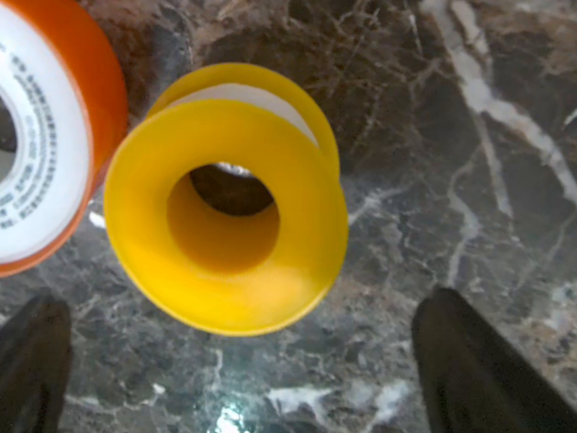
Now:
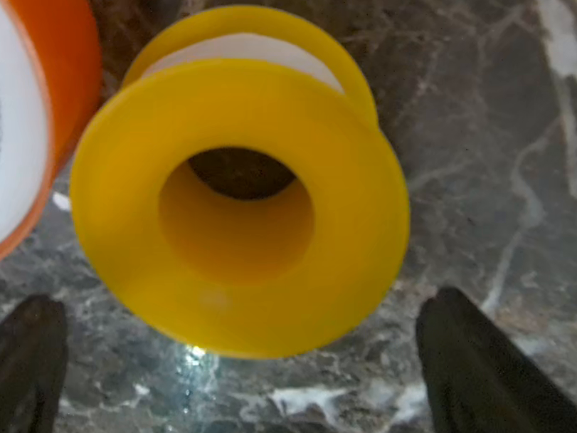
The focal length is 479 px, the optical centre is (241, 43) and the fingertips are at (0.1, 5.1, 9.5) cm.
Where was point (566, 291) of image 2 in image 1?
[509, 296]
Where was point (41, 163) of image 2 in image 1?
[83, 179]
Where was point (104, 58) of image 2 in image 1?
[129, 104]
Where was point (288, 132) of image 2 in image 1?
[260, 153]
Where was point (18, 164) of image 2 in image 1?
[67, 180]
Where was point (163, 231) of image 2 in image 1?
[170, 229]
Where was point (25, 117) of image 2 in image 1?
[73, 145]
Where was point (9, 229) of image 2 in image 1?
[58, 230]
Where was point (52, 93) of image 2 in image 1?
[92, 128]
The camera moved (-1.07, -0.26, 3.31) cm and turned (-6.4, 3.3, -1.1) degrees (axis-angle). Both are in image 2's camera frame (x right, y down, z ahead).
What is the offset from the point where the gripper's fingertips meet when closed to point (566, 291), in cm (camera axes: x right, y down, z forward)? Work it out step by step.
Match in image 1: (509, 296)
Lens distortion: small
Without the rotation = (509, 296) rotated by (6.4, -3.3, 1.1) degrees = (458, 229)
Disparity in x = 458 - 566 = -108 px
Pixels from centre = 458 - 241 = 217 px
Depth = (focal length · move right - pixels from centre · move ahead) / disparity = (479 · (-1.07) - 217 · 3.31) / (-108) = (-512.53 - 718.27) / (-108) = -1230.8 / (-108) = 11.4 cm
Right of the camera ≈ 7.8 cm
Down from the camera ≈ 5.5 cm
Offset = (right, down, depth) - fingertips = (7.8, 5.5, 11.4) - (0.1, 5.1, 9.5) = (7.7, 0.4, 1.9) cm
Between the fingers? no
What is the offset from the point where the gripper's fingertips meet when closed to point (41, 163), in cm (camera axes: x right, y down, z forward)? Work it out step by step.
Match in image 1: (83, 179)
Lens distortion: small, but non-square pixels can throw off triangulation
Depth ≈ 8.2 cm
Right of the camera ≈ -3.4 cm
Down from the camera ≈ 1.9 cm
Offset = (right, down, depth) - fingertips = (-3.4, 1.9, 8.2) - (0.1, 5.1, 9.5) = (-3.5, -3.2, -1.3) cm
Between the fingers? no
